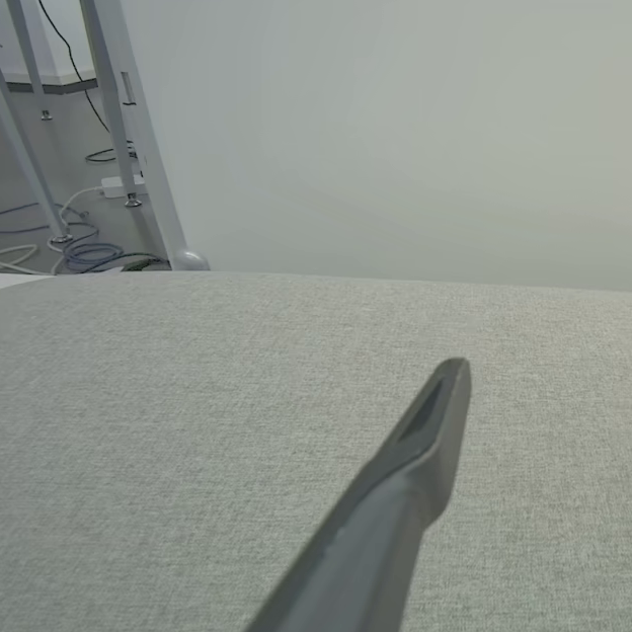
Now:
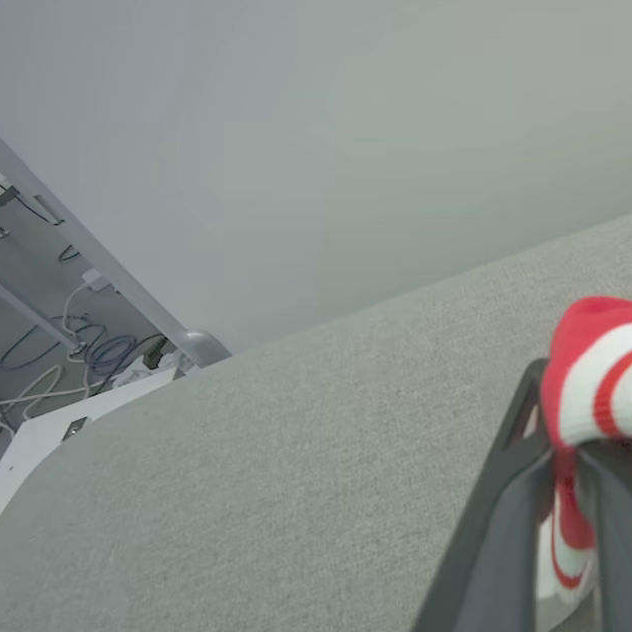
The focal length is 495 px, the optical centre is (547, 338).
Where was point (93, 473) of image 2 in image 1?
[51, 310]
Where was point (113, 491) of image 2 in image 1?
[64, 330]
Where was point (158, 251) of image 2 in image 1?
[203, 166]
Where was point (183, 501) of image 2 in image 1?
[131, 360]
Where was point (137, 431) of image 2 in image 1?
[111, 293]
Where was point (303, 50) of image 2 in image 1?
[417, 55]
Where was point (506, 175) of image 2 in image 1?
[541, 230]
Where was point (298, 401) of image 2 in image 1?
[283, 319]
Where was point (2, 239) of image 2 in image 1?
[42, 121]
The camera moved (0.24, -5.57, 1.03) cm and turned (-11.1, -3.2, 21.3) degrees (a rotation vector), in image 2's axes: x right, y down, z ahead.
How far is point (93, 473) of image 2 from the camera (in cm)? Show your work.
Match in image 1: (51, 310)
Lens distortion: too large to triangulate
Depth ≈ 33.1 cm
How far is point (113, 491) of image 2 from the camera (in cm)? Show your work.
Match in image 1: (64, 330)
Lens distortion: too large to triangulate
Depth ≈ 31.2 cm
